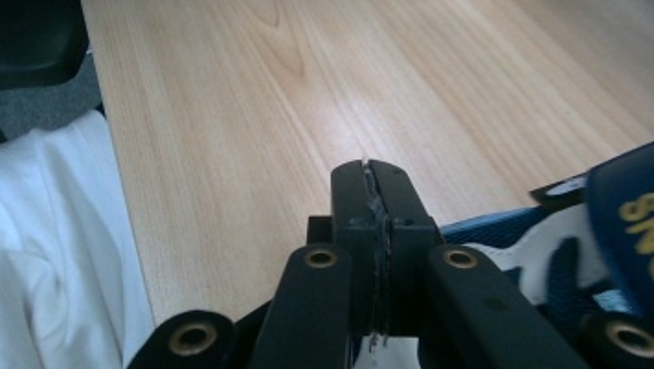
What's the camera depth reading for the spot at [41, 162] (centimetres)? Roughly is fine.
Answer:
Around 25 cm.
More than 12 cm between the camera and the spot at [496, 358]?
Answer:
Nope.
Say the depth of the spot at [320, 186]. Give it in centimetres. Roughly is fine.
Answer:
Around 18 cm.
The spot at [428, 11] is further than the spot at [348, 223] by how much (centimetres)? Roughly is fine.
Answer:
Around 14 cm.
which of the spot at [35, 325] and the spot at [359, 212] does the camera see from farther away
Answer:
The spot at [35, 325].
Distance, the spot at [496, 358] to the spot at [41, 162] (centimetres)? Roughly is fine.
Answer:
Around 29 cm.
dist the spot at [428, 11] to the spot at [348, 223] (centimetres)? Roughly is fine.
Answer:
Around 18 cm.
